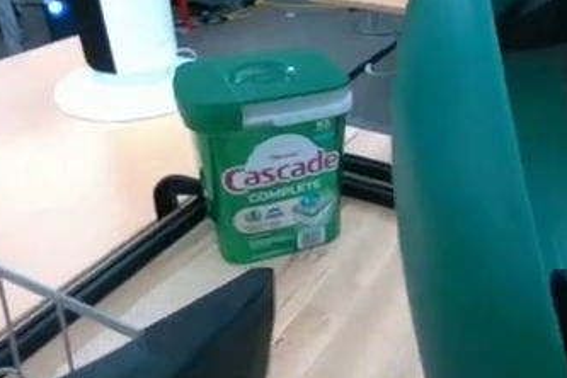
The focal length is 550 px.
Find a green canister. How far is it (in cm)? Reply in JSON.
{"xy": [266, 99], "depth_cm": 50.5}
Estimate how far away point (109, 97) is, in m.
0.964
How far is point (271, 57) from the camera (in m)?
0.591
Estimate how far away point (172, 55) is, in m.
1.036
